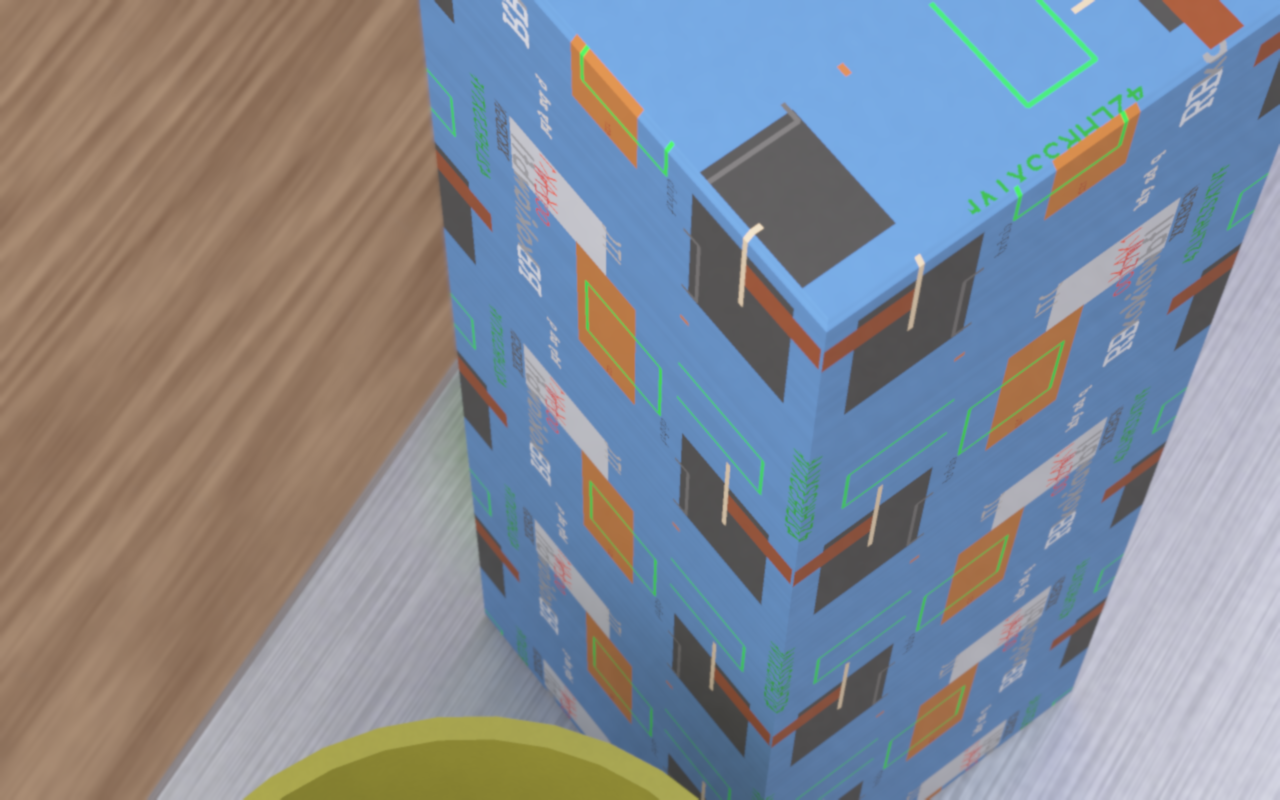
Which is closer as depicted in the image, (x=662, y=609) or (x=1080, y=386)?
(x=1080, y=386)

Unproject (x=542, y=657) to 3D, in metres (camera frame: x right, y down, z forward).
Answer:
(-0.015, 0.040, 0.498)

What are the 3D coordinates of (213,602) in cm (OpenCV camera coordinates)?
(-18.9, 9.0, 141.5)

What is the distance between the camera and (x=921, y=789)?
0.493m

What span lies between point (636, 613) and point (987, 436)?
80 millimetres

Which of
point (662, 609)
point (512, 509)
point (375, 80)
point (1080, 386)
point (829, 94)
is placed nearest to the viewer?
point (829, 94)

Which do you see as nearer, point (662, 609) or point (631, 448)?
point (631, 448)

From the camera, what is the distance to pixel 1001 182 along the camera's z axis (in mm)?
306

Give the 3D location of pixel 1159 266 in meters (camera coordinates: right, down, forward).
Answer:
(0.058, -0.015, 0.356)

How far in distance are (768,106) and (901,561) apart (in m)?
0.088

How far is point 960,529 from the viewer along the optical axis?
15.27 inches

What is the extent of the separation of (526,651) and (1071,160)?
21.6cm

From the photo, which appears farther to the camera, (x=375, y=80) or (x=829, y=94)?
(x=375, y=80)

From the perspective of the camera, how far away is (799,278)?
0.302 meters

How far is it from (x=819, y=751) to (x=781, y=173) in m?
0.141

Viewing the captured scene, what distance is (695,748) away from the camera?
44.7 centimetres

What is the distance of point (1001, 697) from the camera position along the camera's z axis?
1.573ft

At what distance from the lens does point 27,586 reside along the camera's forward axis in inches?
55.80

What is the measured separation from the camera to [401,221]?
4.906 feet

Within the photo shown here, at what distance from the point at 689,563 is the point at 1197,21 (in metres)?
0.108

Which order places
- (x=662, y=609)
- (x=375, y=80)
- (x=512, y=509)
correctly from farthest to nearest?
(x=375, y=80), (x=512, y=509), (x=662, y=609)

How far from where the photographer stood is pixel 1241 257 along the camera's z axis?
54.5 cm

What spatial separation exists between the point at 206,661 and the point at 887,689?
3.293 feet
